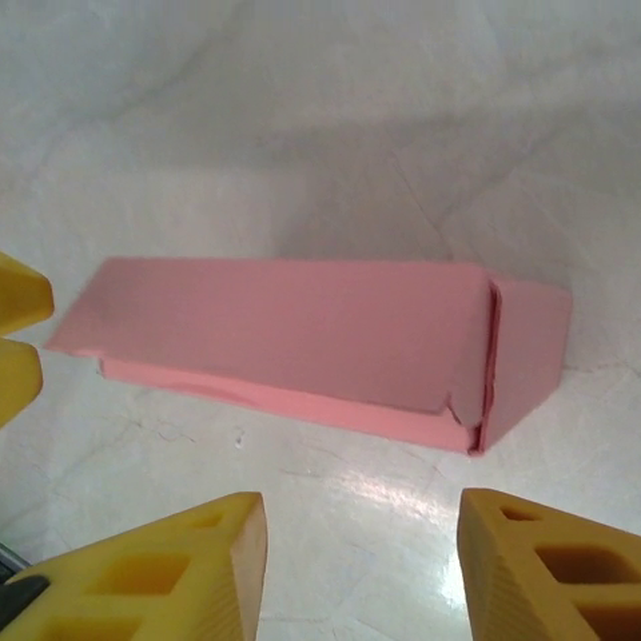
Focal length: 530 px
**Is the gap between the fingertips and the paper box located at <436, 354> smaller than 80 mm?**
Yes.

